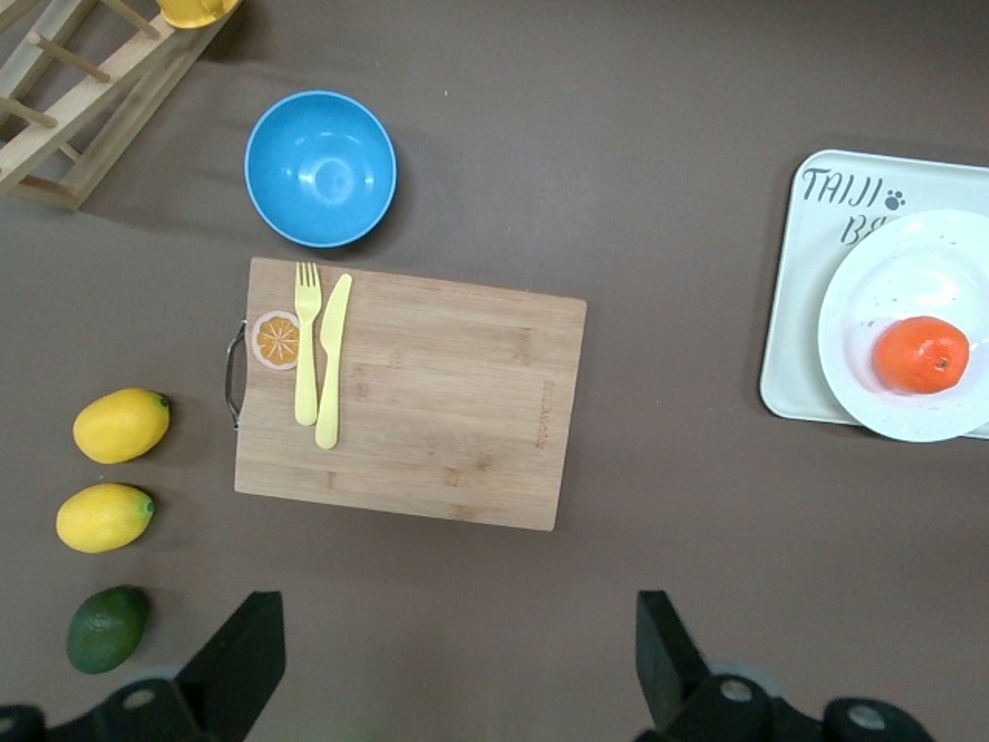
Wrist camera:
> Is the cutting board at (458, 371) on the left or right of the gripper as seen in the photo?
left
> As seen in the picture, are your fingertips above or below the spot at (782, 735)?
above
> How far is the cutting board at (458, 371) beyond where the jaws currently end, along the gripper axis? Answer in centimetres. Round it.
approximately 43 cm
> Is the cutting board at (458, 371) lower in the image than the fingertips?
no
